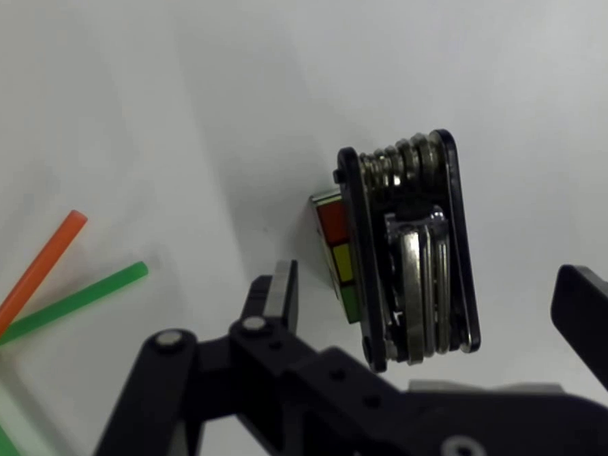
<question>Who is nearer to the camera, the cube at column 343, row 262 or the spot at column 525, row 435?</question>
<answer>The spot at column 525, row 435, by the look of it.</answer>
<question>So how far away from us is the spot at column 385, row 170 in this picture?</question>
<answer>Around 164 mm.</answer>
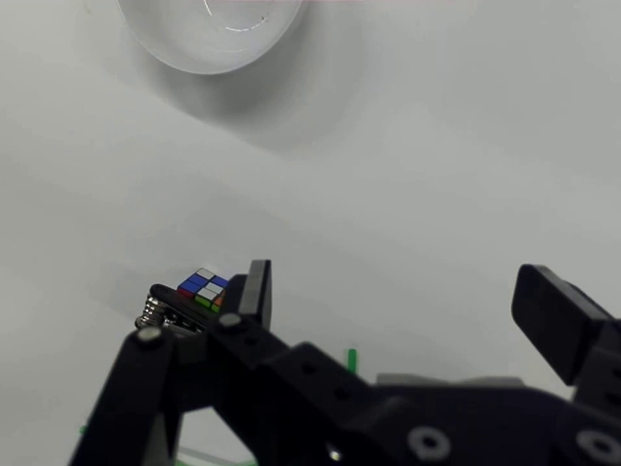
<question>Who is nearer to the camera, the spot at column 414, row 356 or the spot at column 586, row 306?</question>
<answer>The spot at column 586, row 306, by the look of it.</answer>
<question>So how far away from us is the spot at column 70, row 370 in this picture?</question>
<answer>Around 522 mm.</answer>
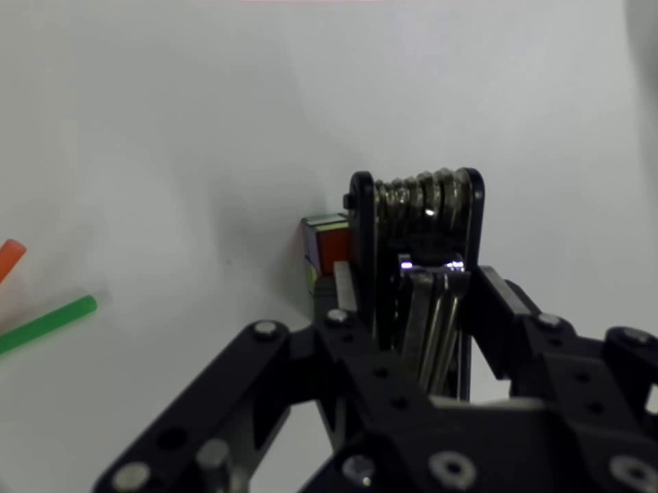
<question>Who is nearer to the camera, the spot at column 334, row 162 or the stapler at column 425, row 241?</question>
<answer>The stapler at column 425, row 241, by the look of it.</answer>
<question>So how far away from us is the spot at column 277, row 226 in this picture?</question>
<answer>Around 223 mm.</answer>
